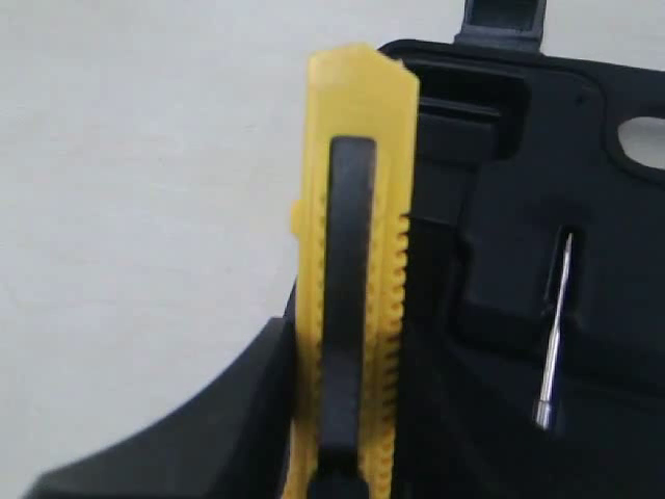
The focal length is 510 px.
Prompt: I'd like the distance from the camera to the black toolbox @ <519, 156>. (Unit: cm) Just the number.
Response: 17.7

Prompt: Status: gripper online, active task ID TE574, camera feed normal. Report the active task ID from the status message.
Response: The active task ID is TE574.

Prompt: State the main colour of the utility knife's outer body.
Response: yellow

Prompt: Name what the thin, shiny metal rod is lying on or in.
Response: the black case

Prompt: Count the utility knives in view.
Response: one

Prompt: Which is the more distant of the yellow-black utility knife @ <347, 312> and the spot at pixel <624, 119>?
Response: spot at pixel <624, 119>

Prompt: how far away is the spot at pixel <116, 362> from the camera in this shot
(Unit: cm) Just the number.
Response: 19.5

